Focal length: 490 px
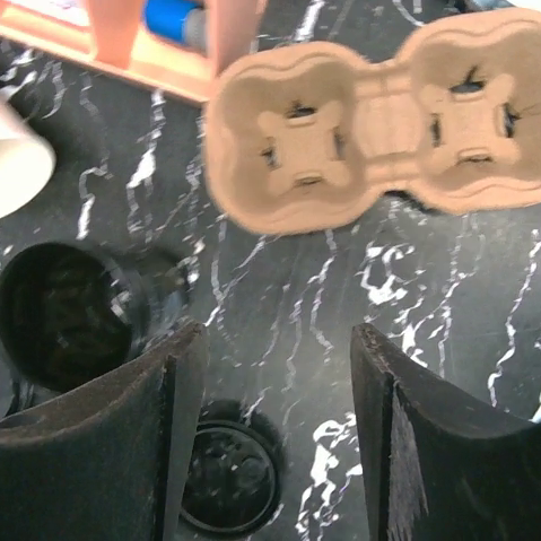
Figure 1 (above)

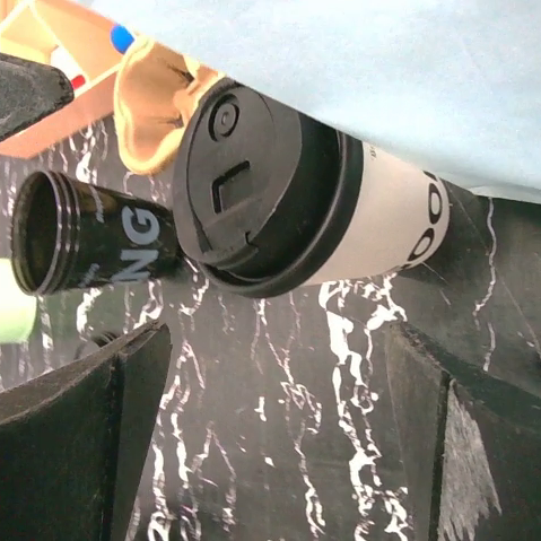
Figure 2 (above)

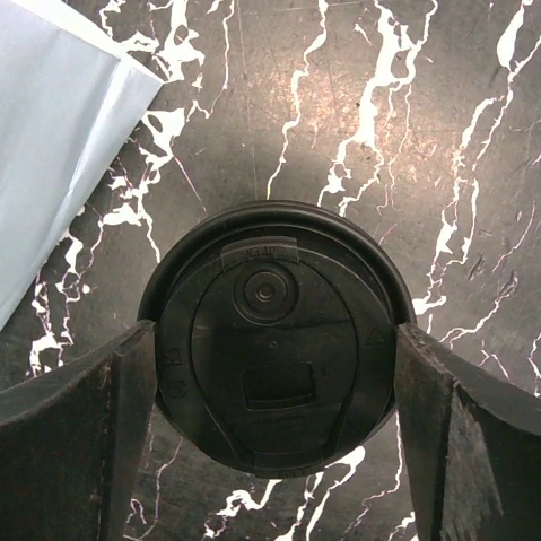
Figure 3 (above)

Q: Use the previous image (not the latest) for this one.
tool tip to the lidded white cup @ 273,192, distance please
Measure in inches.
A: 1.8
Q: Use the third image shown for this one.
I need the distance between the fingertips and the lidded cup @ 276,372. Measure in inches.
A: 0.5
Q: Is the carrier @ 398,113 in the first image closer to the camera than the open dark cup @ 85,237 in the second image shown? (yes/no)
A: Yes.
